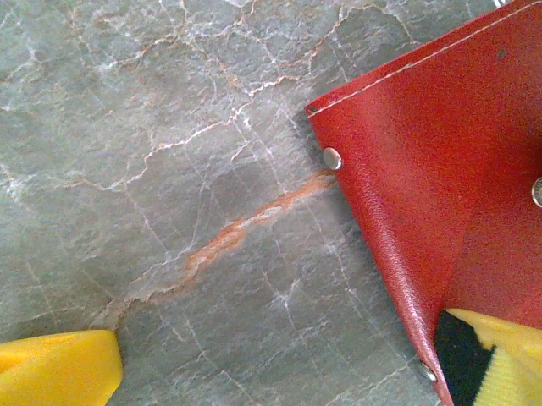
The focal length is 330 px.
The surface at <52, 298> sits 3 in from the camera.
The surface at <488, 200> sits 4 in from the camera.
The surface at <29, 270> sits 3 in from the camera.
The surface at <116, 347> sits 4 in from the camera.
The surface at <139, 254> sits 4 in from the camera.
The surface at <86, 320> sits 4 in from the camera.
